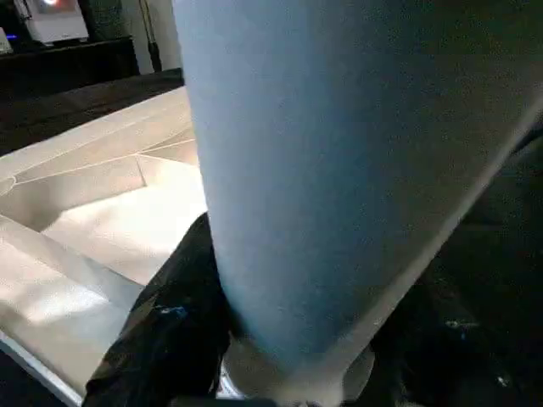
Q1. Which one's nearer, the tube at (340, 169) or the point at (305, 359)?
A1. the tube at (340, 169)

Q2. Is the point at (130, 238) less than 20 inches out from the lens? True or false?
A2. true

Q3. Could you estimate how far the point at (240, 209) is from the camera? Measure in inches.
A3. approx. 2.3 inches

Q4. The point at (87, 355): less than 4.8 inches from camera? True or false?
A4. false

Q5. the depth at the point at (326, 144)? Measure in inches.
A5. approx. 1.8 inches

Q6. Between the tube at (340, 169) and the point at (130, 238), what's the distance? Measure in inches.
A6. approx. 10.5 inches

